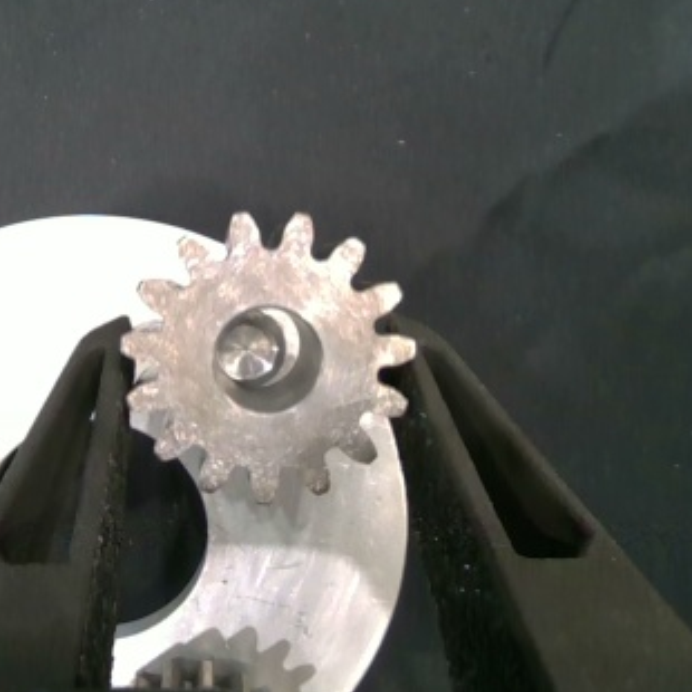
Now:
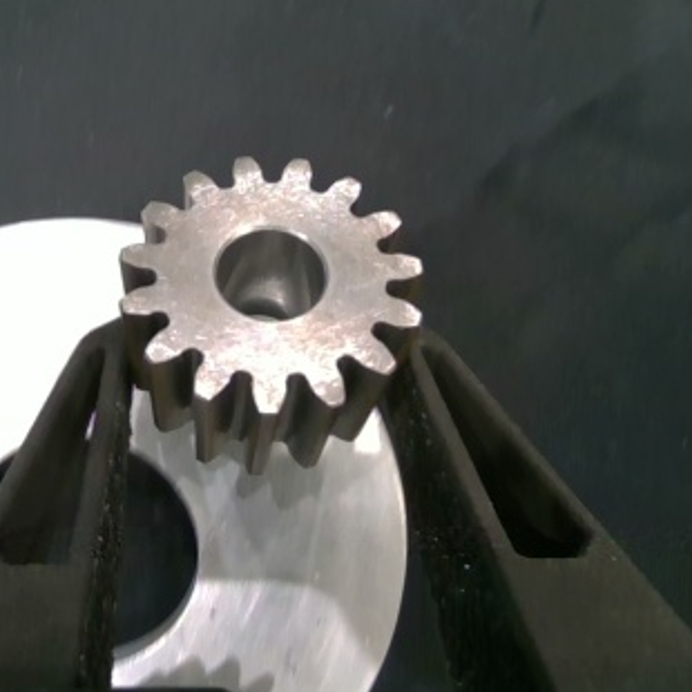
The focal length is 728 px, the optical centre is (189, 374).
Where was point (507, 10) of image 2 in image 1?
[520, 45]
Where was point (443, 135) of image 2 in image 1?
[453, 166]
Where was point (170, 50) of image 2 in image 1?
[191, 78]
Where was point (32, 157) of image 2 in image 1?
[56, 179]
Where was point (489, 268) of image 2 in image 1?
[494, 296]
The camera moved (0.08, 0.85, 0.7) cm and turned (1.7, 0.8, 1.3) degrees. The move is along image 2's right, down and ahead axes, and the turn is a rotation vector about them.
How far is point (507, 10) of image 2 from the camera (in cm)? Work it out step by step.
In image 1: (520, 45)
Lens distortion: small
Without the rotation = (520, 45) rotated by (-1.7, -0.8, -1.3) degrees = (497, 65)
Parallax in y = 65 − 10 = 55 px
Pixels from centre = 65 − 374 = -309 px
Depth = (focal length × move down − pixels from centre × move ahead) / parallax = (728 × 0.85 − (-309) × 0.7) / 55 = (618.8 − (-216.3)) / 55 = 835.1 / 55 = 15.2 cm
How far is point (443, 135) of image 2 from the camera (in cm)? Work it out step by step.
In image 1: (453, 166)
Lens distortion: small
Without the rotation = (453, 166) rotated by (-1.7, -0.8, -1.3) degrees = (435, 184)
Parallax in y = 184 − 135 = 49 px
Pixels from centre = 184 − 374 = -190 px
Depth = (focal length × move down − pixels from centre × move ahead) / parallax = (728 × 0.85 − (-190) × 0.7) / 49 = (618.8 − (-133)) / 49 = 751.8 / 49 = 15.3 cm
